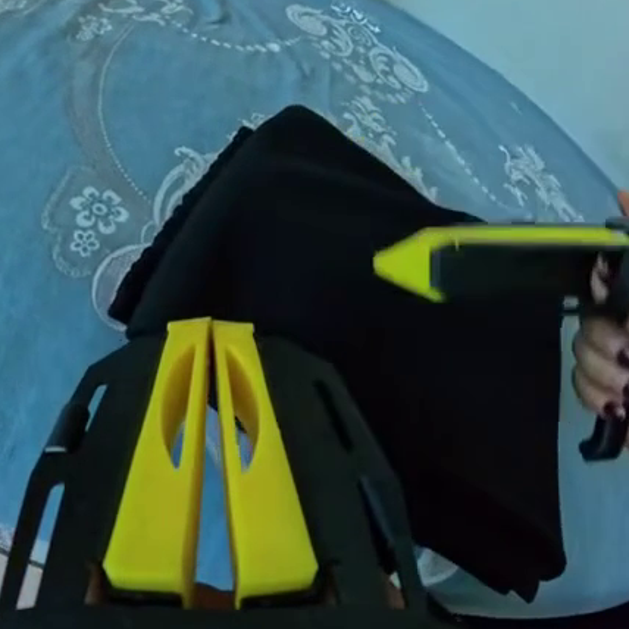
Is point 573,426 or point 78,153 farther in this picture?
point 573,426

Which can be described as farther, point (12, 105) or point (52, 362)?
point (12, 105)

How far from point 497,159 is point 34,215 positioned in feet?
2.223

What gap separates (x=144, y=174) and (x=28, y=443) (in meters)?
0.224

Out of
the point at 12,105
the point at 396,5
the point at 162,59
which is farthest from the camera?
the point at 396,5

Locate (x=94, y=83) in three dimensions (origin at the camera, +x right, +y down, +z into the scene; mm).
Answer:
(-197, -229, 326)

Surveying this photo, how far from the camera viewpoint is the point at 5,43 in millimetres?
296

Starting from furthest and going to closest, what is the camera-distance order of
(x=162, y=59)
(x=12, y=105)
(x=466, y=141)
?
(x=466, y=141)
(x=162, y=59)
(x=12, y=105)

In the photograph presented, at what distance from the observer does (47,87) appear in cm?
29.8

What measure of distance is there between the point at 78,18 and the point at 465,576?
67.0cm

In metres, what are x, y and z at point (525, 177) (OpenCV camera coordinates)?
(0.384, -0.242, 0.689)

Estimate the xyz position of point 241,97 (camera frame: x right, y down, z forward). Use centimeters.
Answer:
(-6.8, -23.3, 40.9)

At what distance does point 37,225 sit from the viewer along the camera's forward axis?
0.787 ft

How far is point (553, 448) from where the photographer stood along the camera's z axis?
38.2 cm

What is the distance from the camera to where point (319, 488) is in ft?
0.249

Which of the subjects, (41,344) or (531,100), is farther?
(531,100)

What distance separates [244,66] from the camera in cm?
44.1

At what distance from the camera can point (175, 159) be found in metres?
0.328

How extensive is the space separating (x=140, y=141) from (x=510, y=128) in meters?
0.741

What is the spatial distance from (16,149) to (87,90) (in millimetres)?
103

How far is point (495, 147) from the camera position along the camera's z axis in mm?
676

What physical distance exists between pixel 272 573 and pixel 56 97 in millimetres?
404

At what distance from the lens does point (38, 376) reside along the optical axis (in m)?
0.201
